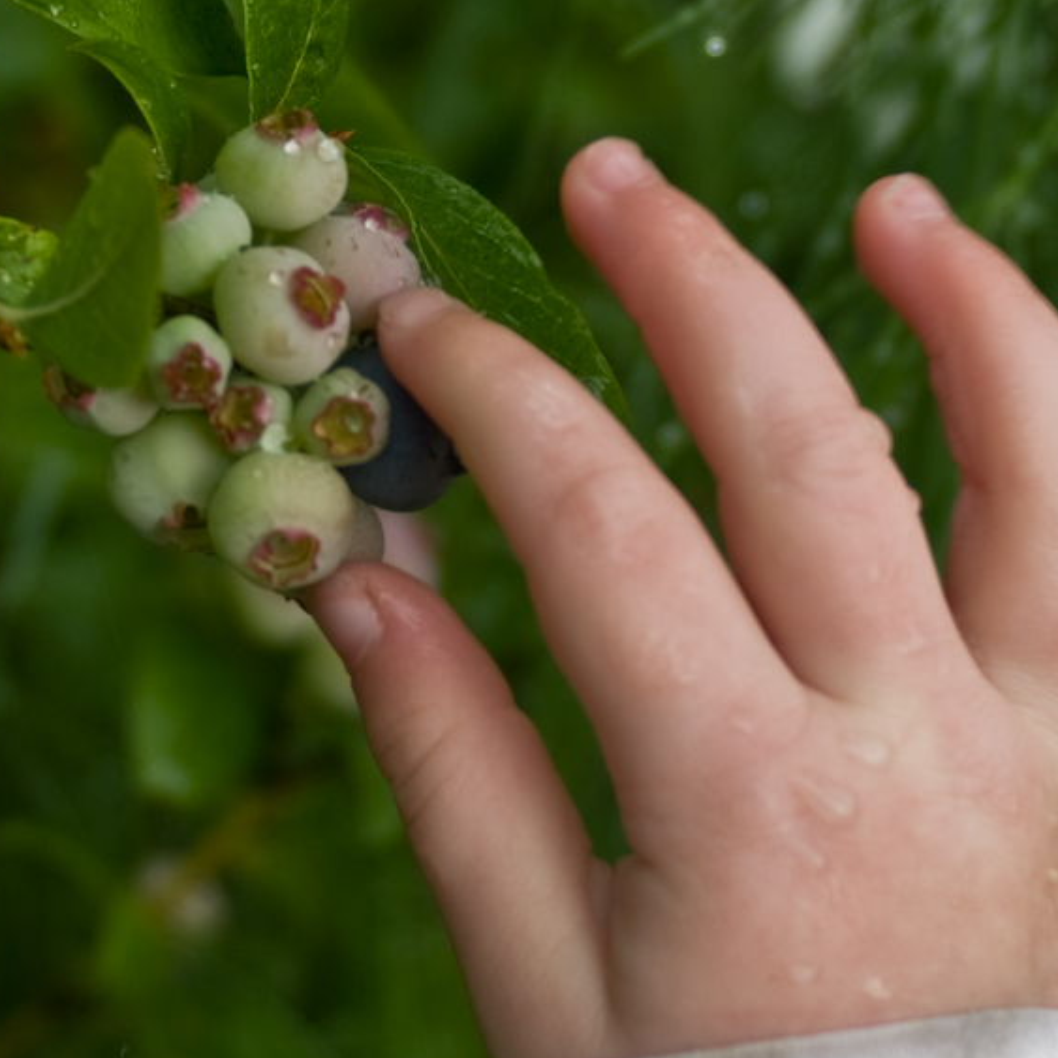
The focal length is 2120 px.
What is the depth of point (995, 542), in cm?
19.8
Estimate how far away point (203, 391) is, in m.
0.155
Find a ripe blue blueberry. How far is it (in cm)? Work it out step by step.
Pixel: (404, 448)
Edge pixels: (371, 341), (420, 508)
Size in the image = √((420 − 371)² + (508 − 341)²) = 174 px
Real size ≈ 1.4 cm
Distance = focal length × real size / size in the image = 2120 × 1.4 / 174 = 17.1 cm
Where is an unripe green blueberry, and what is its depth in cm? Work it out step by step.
Pixel: (282, 519)
Edge pixels: (211, 506), (350, 532)
Size in the image = √((350 − 211)² + (532 − 506)²) = 141 px
Real size ≈ 1.1 cm
Distance = focal length × real size / size in the image = 2120 × 1.1 / 141 = 16.5 cm
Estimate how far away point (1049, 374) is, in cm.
19.7
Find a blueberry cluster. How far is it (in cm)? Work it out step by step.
Pixel: (271, 369)
Edge pixels: (260, 583), (286, 113)
Size in the image = √((286 − 260)² + (583 − 113)²) = 471 px
Real size ≈ 3.5 cm
Distance = focal length × real size / size in the image = 2120 × 3.5 / 471 = 15.8 cm
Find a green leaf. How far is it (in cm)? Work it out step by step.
Pixel: (483, 262)
Edge pixels: (361, 149), (626, 406)
Size in the image = √((626 − 361)² + (406 − 149)²) = 369 px
Real size ≈ 2.8 cm
Distance = focal length × real size / size in the image = 2120 × 2.8 / 369 = 16.1 cm
